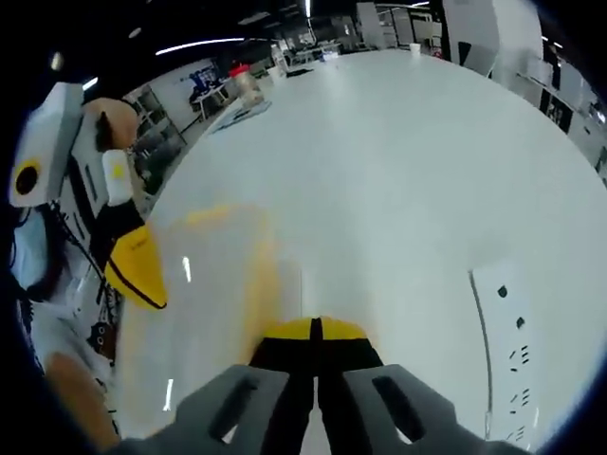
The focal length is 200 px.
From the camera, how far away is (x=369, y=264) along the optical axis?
0.16 metres

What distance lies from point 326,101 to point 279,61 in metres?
0.81

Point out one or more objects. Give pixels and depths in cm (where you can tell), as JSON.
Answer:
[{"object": "flat white strip", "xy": [507, 351]}, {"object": "desk", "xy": [408, 161], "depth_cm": 22.1}]

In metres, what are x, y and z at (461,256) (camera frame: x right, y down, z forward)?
(0.127, 0.022, 0.138)

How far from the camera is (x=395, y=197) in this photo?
0.641 feet

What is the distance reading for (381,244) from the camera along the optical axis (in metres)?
0.17

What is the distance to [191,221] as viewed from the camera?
287 mm

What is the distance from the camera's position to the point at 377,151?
0.25 meters

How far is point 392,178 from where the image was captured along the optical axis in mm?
212

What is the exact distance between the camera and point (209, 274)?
0.21 metres

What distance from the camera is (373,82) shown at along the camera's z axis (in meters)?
0.45

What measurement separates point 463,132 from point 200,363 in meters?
0.47

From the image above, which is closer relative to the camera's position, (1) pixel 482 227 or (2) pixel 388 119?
(1) pixel 482 227

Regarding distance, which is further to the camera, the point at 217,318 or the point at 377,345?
the point at 217,318

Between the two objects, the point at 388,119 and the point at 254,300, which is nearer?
the point at 254,300

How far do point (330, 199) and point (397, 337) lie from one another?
0.510 feet

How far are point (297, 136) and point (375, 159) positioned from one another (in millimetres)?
168

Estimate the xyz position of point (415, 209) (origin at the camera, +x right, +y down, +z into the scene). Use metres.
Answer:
(0.101, -0.021, 0.180)
